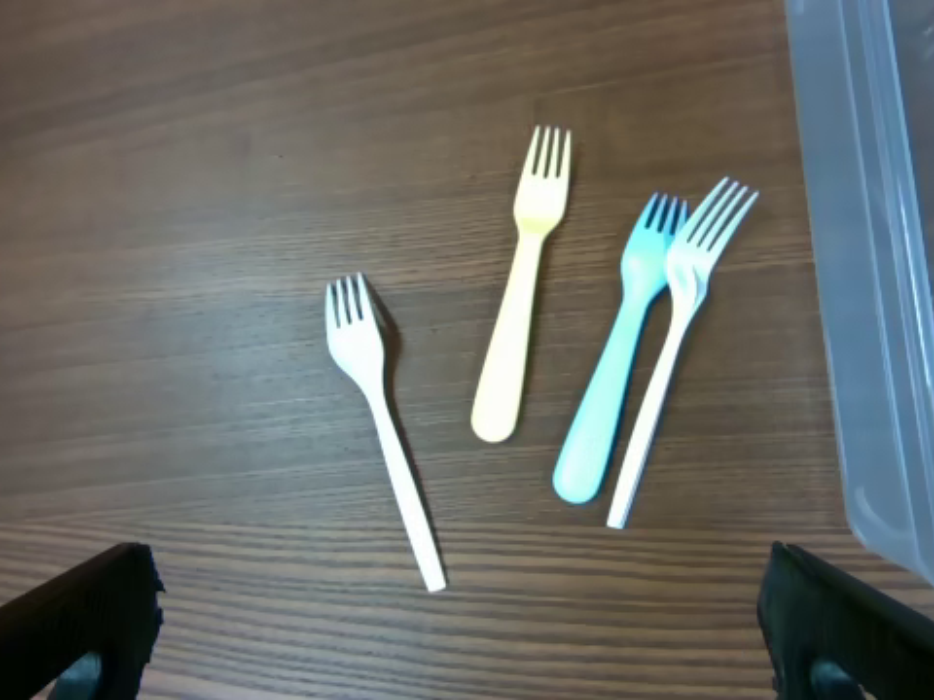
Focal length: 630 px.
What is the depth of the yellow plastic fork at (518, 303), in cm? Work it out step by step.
Physical size ≈ 16.5 cm
Edges: (491, 442), (554, 129)
Size in the image = sqrt((554 - 491)^2 + (442 - 129)^2) = 319 px
Distance from the camera = focal length * physical size / size in the image = 630 * 16.5 / 319 = 32.6 cm
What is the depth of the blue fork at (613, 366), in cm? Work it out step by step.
Physical size ≈ 15.9 cm
Edges: (571, 502), (668, 196)
Size in the image = sqrt((668 - 571)^2 + (502 - 196)^2) = 321 px
Distance from the camera = focal length * physical size / size in the image = 630 * 15.9 / 321 = 31.2 cm
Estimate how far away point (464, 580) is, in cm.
31.0
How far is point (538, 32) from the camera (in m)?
0.343
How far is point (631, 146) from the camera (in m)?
0.325
